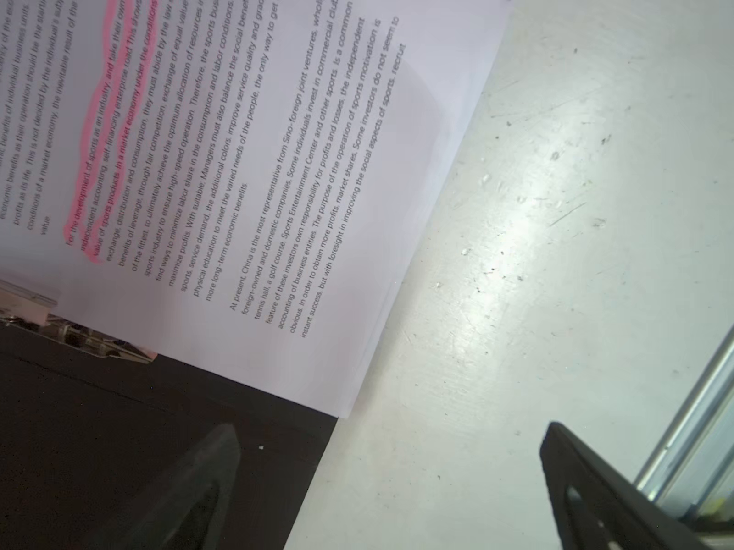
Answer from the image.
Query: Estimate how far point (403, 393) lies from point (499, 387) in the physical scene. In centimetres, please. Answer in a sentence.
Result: My estimate is 5.5 centimeters.
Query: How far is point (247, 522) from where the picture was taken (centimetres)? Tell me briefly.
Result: Somewhere near 19.8 centimeters.
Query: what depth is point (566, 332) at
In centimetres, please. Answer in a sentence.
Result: It's roughly 16.7 centimeters from the lens.
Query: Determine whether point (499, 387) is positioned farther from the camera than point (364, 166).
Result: Yes.
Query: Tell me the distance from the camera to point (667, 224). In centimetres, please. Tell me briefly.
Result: About 15.2 centimeters.
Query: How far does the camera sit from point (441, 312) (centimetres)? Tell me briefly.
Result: 16.6 centimeters or so.
